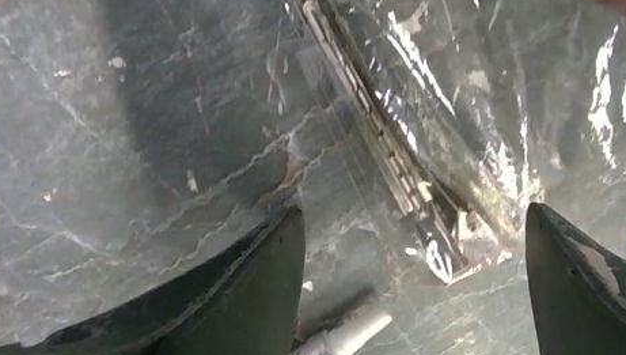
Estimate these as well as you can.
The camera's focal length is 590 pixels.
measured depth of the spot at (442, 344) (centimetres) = 18.4
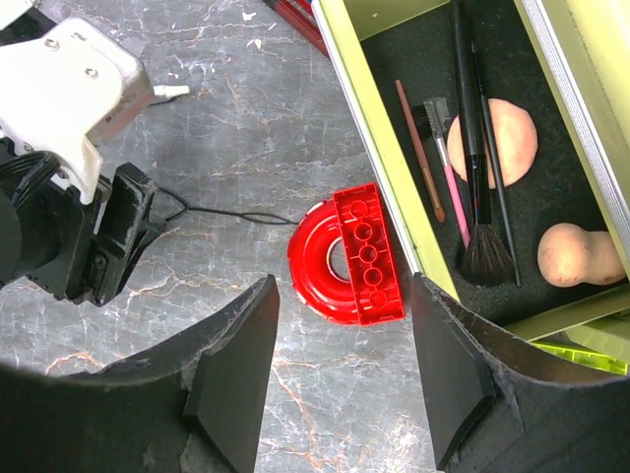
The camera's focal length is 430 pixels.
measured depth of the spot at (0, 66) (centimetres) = 18.0
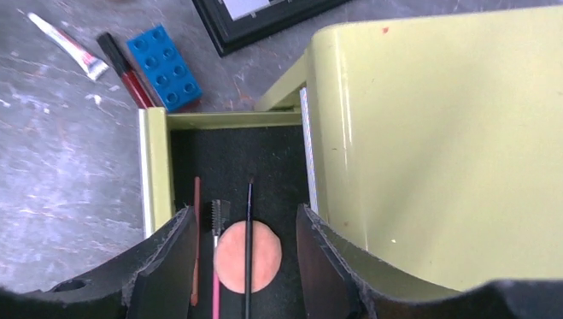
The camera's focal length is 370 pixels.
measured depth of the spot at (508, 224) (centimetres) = 17.8
